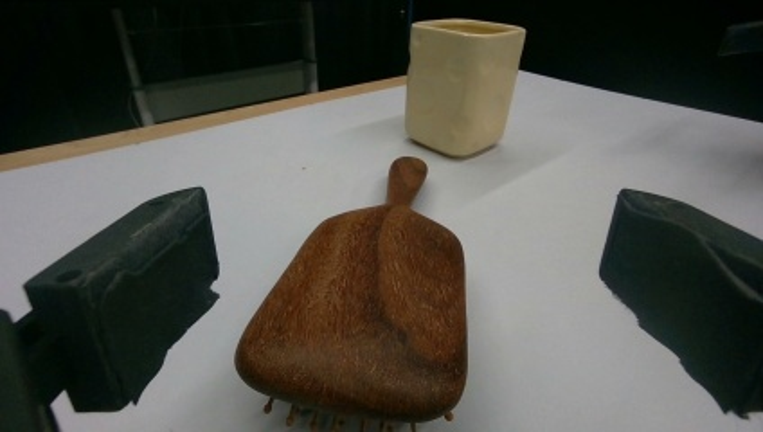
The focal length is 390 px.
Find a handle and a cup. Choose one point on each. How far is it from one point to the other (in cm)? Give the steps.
Handle: at (409, 166), depth ≈ 30.0 cm
Cup: at (465, 49), depth ≈ 31.2 cm
Gap across the image ≈ 10.6 cm
Depth gap = 31.2 - 30.0 = 1.2 cm
Distance = √(gap across the image² + depth gap²) = √(10.6² + 1.2²) = 10.7 cm
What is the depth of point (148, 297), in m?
0.07
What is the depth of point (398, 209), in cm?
21.9
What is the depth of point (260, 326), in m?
0.13
